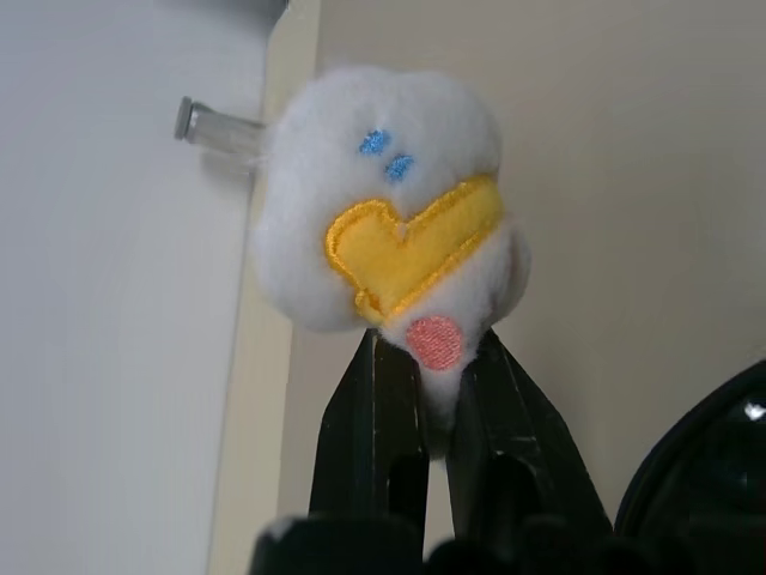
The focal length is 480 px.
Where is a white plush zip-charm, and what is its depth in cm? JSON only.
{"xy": [389, 216], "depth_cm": 7.2}
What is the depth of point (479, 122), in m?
0.078
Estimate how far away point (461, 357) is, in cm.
7.1
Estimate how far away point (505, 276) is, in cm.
7.5
